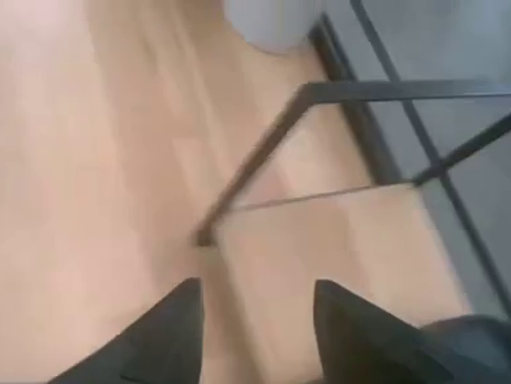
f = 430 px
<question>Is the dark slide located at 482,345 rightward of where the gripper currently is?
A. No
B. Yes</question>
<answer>B.</answer>
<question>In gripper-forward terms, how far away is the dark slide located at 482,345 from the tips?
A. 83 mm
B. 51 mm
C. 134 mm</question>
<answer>C.</answer>
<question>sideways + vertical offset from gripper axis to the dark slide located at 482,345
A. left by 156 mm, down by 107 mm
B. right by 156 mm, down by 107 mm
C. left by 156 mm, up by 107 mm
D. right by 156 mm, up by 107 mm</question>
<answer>B.</answer>
